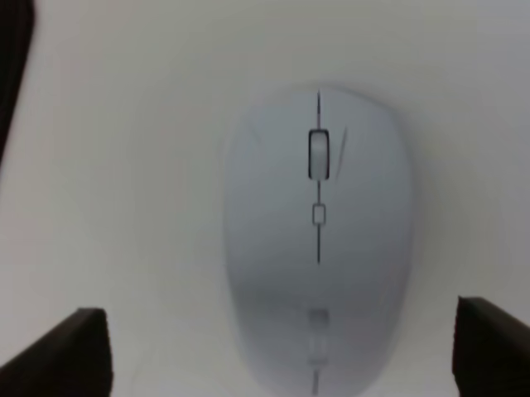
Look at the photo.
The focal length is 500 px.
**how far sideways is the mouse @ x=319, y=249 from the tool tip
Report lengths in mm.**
17 mm right

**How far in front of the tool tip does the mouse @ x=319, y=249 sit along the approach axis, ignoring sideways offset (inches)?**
about 2.0 in

